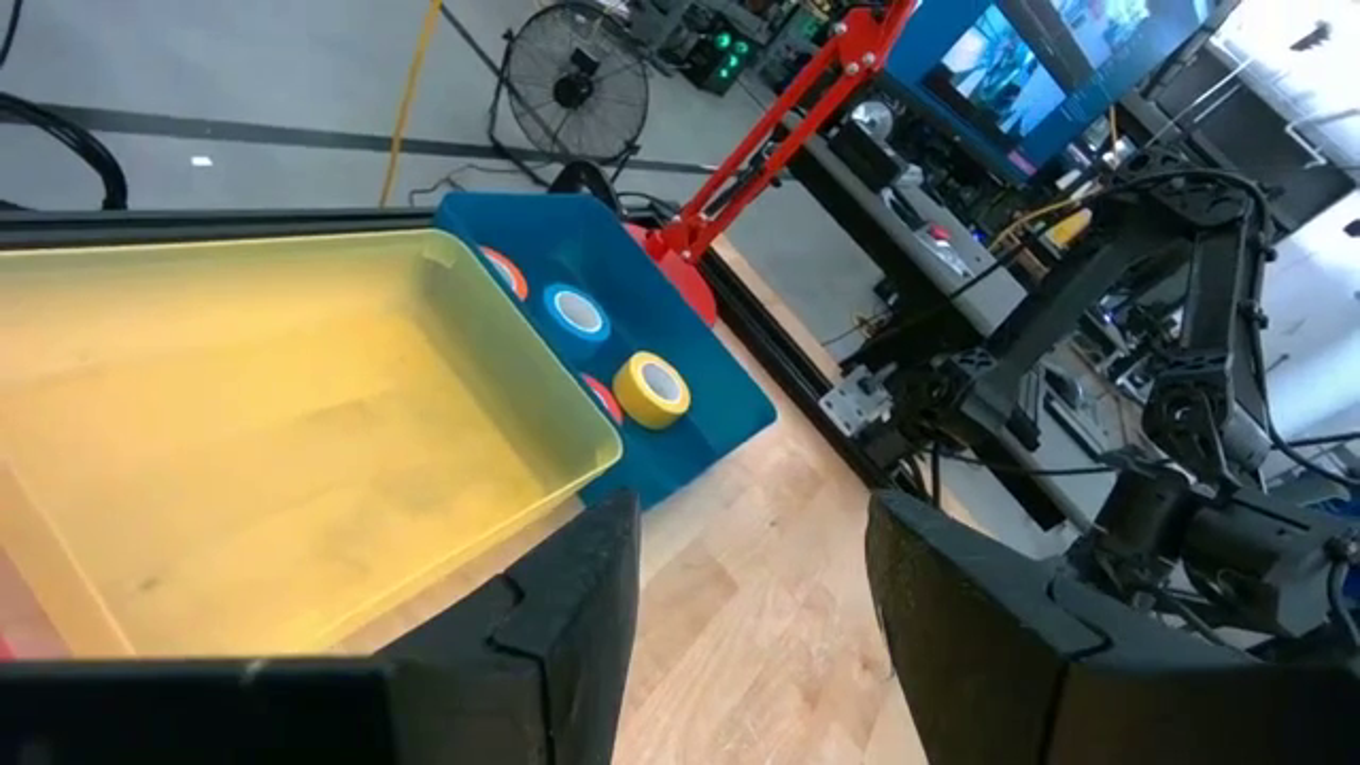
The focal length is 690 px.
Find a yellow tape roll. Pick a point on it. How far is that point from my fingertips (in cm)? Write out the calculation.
Where the fingertips would meet: pixel (749, 509), depth ≈ 11.0 cm
Yellow tape roll: pixel (649, 385), depth ≈ 54.2 cm
Ahead = object depth − fingertip depth = 54.2 − 11.0 = 43.2 cm
Right of the fingertips ≈ -3.9 cm
Down from the fingertips ≈ -2.2 cm
Straight-line distance = √(ahead² + right² + down²) = √(43.2² + (-3.9)² + (-2.2)²) = 43.4 cm
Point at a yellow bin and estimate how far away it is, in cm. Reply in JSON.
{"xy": [300, 417], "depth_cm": 36.2}
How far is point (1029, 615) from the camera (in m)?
0.065
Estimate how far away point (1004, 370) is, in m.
0.665
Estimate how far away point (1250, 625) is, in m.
0.418
